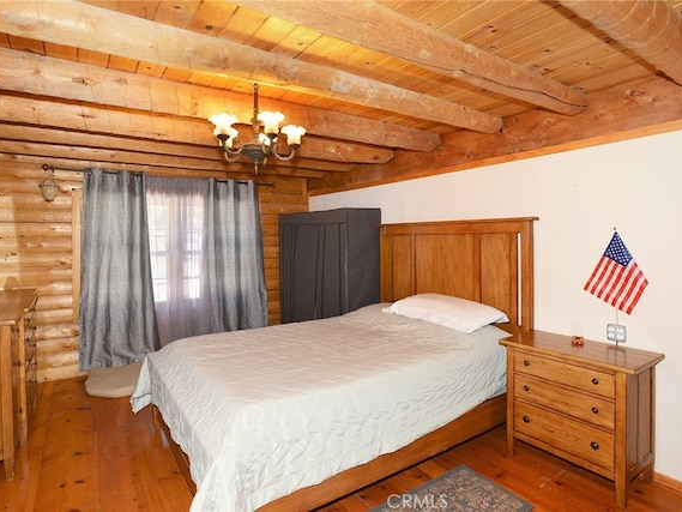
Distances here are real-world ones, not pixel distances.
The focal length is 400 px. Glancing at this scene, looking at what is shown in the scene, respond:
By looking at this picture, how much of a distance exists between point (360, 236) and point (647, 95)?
2.60 m

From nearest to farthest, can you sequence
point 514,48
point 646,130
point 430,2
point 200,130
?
point 430,2 → point 514,48 → point 646,130 → point 200,130

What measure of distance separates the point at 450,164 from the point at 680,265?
1855mm

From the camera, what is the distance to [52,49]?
6.68 feet

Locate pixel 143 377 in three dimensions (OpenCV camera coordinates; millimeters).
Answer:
(-1490, 913, 3007)

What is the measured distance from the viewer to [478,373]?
2.67 metres

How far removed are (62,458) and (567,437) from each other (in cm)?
321

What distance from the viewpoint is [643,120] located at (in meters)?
2.42

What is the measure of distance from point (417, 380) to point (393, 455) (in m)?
0.43

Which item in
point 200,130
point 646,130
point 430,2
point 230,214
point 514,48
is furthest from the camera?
point 230,214

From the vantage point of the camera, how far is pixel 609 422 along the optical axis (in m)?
2.17

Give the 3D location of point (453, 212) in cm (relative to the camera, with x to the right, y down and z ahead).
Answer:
(102, -39, 360)

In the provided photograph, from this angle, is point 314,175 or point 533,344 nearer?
point 533,344

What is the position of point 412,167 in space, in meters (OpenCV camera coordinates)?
(0.72, -0.88, 3.98)

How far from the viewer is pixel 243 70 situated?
1.99 m

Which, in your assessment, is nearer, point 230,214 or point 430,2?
point 430,2

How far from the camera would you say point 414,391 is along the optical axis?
7.58 ft

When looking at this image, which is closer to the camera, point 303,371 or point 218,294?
point 303,371

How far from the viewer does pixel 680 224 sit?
2267mm

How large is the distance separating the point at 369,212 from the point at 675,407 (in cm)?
293

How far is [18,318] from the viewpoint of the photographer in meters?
2.51

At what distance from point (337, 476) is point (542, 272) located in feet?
6.65

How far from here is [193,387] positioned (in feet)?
7.34
